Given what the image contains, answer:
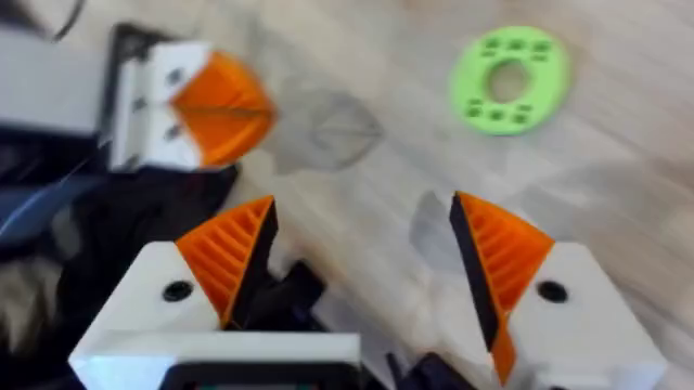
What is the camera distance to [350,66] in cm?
41.1

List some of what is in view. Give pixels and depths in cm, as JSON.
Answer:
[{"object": "bright green disc", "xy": [508, 79], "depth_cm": 34.0}]

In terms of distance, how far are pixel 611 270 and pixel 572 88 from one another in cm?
15.1

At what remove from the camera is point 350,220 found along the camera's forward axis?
16.62 inches

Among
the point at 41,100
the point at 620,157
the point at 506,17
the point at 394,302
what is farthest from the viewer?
the point at 394,302

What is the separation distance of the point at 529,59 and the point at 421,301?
240 millimetres

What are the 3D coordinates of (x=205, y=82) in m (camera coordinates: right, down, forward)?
(-0.097, -0.071, 0.264)

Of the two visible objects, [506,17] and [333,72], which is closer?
[506,17]

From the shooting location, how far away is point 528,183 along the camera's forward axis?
1.122 feet

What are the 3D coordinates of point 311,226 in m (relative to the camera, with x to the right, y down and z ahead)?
(-0.045, 0.042, 0.445)

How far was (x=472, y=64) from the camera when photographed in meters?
0.338

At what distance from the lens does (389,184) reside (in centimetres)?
40.0

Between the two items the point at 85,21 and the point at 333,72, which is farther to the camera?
the point at 85,21

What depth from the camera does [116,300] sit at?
16.2 cm

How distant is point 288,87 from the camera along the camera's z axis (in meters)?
0.447

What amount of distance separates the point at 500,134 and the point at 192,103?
9.83 inches

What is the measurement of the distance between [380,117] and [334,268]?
17.0 centimetres

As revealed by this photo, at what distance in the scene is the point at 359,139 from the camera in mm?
411
